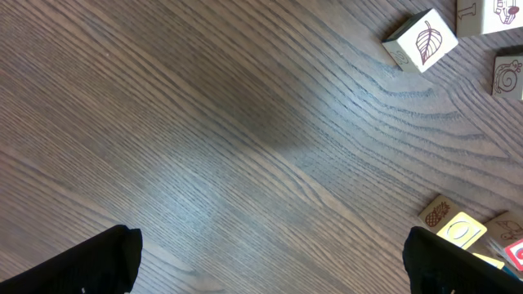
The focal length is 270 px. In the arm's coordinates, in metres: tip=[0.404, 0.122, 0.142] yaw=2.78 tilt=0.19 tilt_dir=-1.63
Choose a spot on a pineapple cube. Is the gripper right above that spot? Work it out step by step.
Pineapple cube: pixel (436, 214)
Spot straight below the gripper: (270, 140)
Offset right in the image ~ 0.147 m
Offset up in the image ~ -0.061 m
Image right, in the arm's axes = (cos(yaw), sin(yaw)) = (cos(2.78), sin(2.78)) = (-0.935, 0.354)
Image up, in the arm's axes = (-sin(yaw), cos(yaw)) = (-0.354, -0.935)
Move = offset right * image right + offset up * image up = 0.147 * (-0.935, 0.354) + (-0.061) * (-0.354, -0.935) = (-0.116, 0.109) m
Goal = tip + move = (0.404, 0.122) + (-0.116, 0.109) = (0.288, 0.231) m
Distance to move = sqrt((-0.116)**2 + 0.109**2) = 0.159 m
Lined up (within 0.02 m)? 0.159 >= 0.02, so no
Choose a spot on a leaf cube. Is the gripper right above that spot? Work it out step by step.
Leaf cube: pixel (425, 41)
Spot straight below the gripper: (270, 140)
Offset right in the image ~ 0.104 m
Offset up in the image ~ 0.079 m
Image right, in the arm's axes = (cos(yaw), sin(yaw)) = (cos(2.78), sin(2.78)) = (-0.935, 0.354)
Image up, in the arm's axes = (-sin(yaw), cos(yaw)) = (-0.354, -0.935)
Move = offset right * image right + offset up * image up = 0.104 * (-0.935, 0.354) + 0.079 * (-0.354, -0.935) = (-0.125, -0.037) m
Goal = tip + move = (0.404, 0.122) + (-0.125, -0.037) = (0.279, 0.085) m
Distance to move = sqrt((-0.125)**2 + (-0.037)**2) = 0.130 m
Lined up (within 0.02 m)? 0.130 >= 0.02, so no
